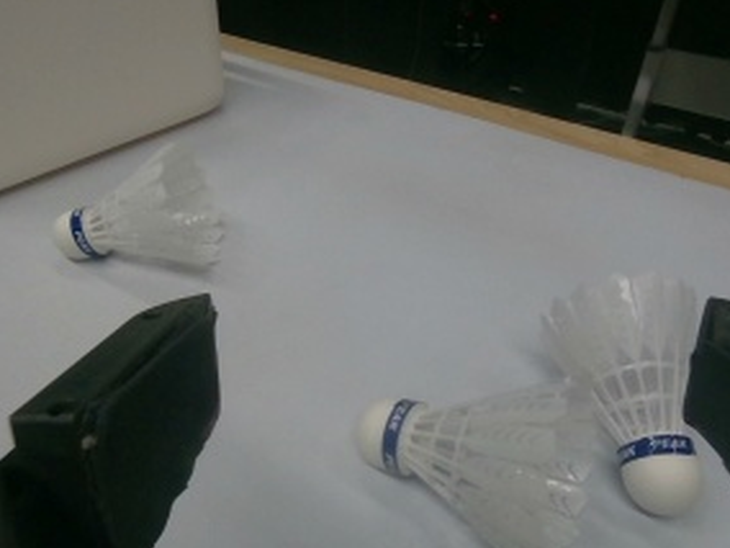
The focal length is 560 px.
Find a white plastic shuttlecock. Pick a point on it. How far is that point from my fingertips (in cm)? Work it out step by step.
Where the fingertips would meet: at (439, 327), depth ≈ 11.2 cm
White plastic shuttlecock: at (620, 328), depth ≈ 20.6 cm
Ahead = object depth − fingertip depth = 20.6 − 11.2 = 9.4 cm
Right of the fingertips ≈ 7.4 cm
Down from the fingertips ≈ 0.6 cm
Distance = √(ahead² + right² + down²) = √(9.4² + 7.4² + 0.6²) = 12.0 cm
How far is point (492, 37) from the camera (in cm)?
191.1
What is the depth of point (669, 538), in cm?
19.3
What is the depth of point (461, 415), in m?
0.181
